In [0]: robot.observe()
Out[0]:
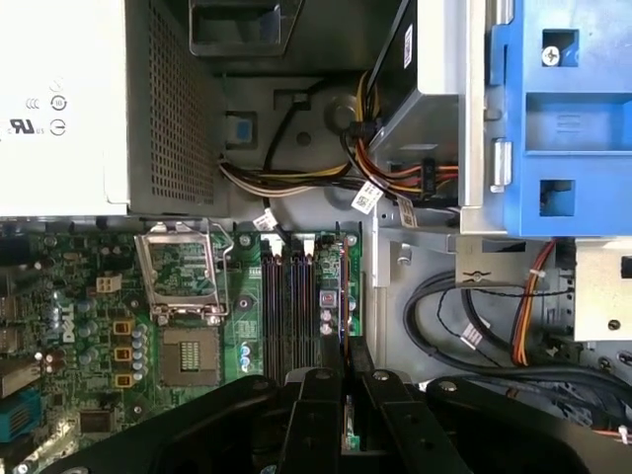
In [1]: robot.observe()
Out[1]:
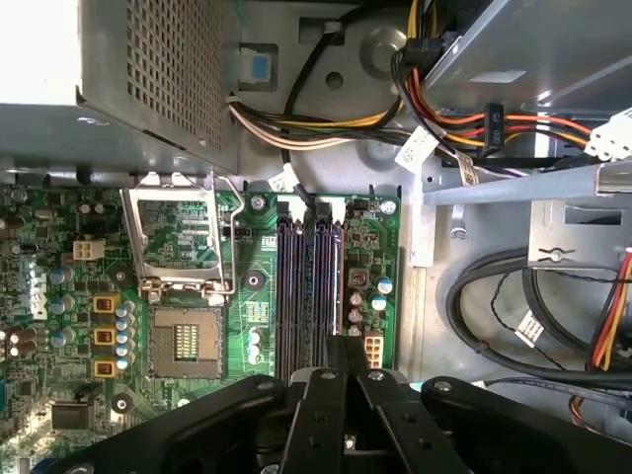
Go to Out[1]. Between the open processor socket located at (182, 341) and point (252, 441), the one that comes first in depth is point (252, 441).
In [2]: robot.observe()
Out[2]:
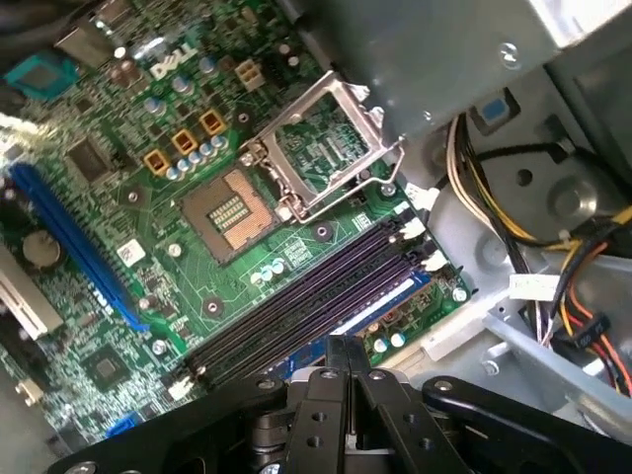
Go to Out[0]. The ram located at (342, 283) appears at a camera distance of 27cm.
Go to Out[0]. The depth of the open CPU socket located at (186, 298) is 26cm.
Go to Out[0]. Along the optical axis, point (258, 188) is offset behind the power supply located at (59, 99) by 14cm.
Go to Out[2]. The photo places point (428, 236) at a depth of 21cm.
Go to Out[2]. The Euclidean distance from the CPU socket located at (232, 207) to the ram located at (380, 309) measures 10cm.
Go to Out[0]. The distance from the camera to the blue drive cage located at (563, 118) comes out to 12cm.
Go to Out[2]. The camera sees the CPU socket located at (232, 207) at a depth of 22cm.
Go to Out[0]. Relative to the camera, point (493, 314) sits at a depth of 29cm.
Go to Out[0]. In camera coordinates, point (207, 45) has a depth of 12cm.
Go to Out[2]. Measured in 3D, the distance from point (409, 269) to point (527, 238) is 7cm.
